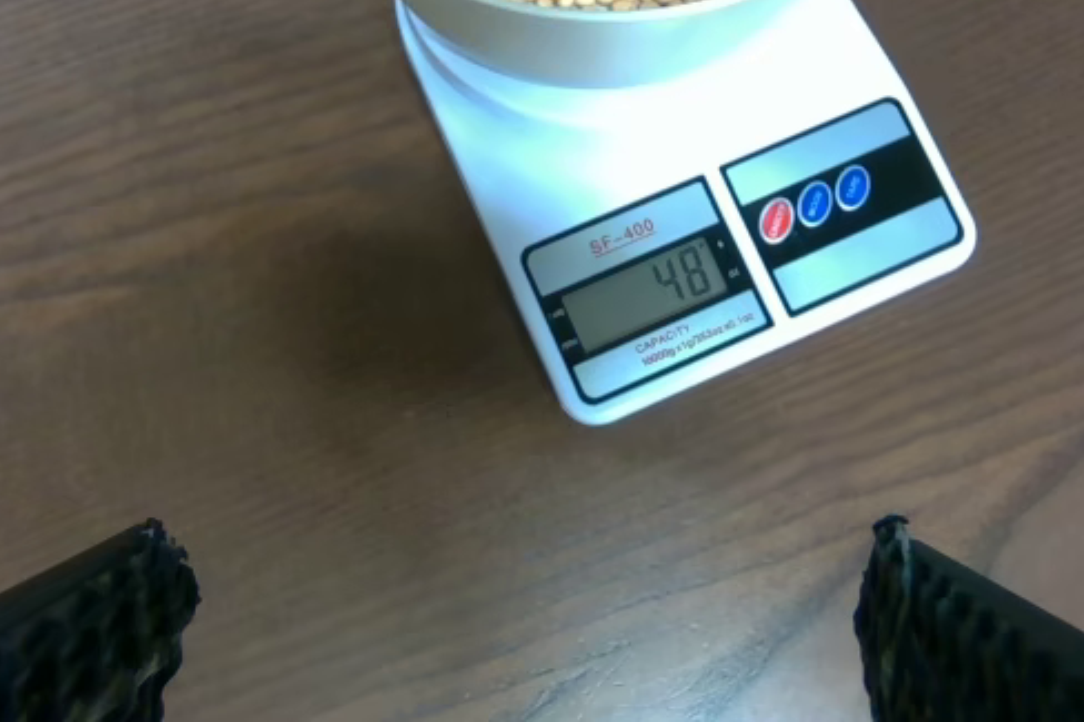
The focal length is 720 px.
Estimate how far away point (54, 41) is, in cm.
28.3
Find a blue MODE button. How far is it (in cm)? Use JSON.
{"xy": [851, 187], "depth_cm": 24.0}
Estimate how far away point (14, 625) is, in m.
0.07
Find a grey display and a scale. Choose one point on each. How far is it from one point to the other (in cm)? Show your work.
Grey display: pixel (669, 281), depth ≈ 23.5 cm
Scale: pixel (714, 207), depth ≈ 23.8 cm
Gap across the image ≈ 2.9 cm
Depth gap = 23.8 − 23.5 = 0.3 cm
Total distance = √(gap across the image² + depth gap²) = √(2.9² + 0.3²) = 2.9 cm
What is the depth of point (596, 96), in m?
0.23
